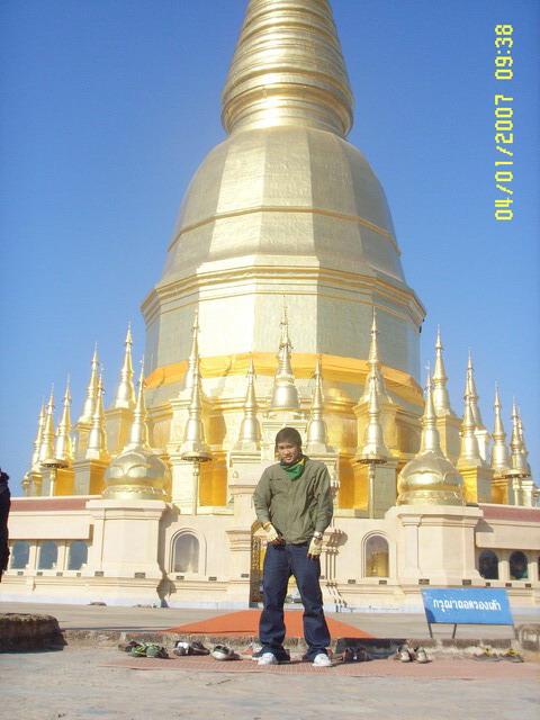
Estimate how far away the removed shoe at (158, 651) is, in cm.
593.5
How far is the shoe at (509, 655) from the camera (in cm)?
628.1
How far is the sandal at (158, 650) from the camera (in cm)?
593.5
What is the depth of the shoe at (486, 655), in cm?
628.9
